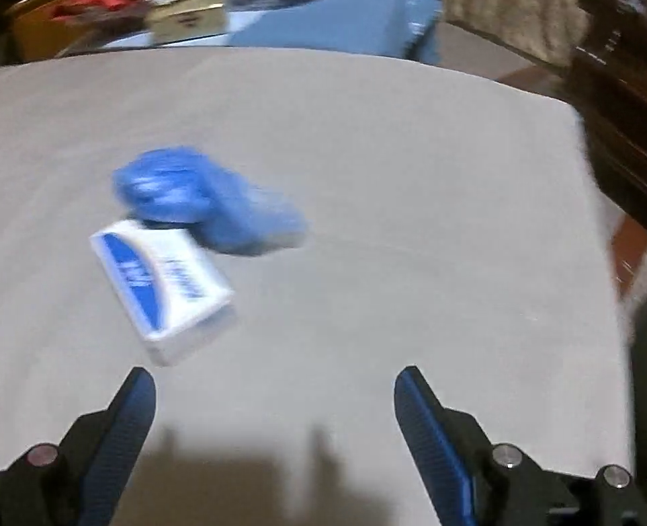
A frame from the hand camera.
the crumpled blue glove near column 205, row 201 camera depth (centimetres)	26
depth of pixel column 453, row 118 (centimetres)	40
